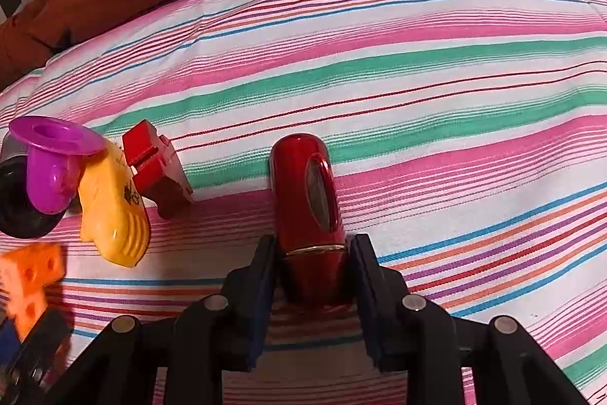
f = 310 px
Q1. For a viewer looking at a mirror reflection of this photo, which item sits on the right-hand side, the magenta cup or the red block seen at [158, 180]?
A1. the magenta cup

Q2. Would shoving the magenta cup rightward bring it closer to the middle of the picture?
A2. yes

